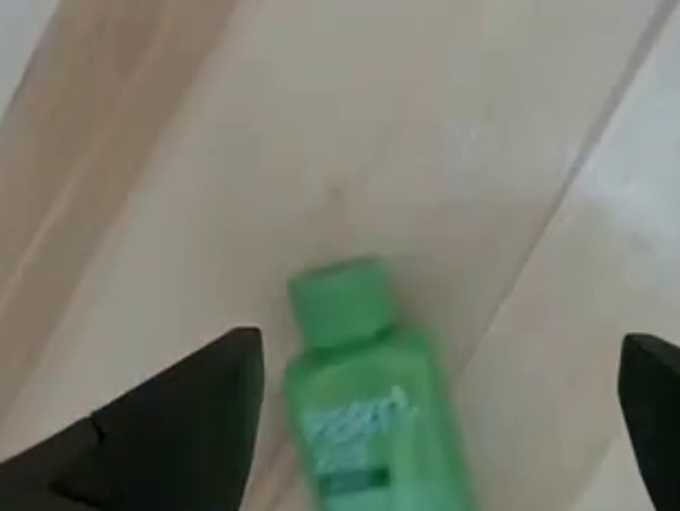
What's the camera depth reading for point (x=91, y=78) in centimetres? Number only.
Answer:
18.1
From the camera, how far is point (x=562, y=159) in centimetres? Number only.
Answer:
17.4
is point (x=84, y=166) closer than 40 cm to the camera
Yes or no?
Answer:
yes
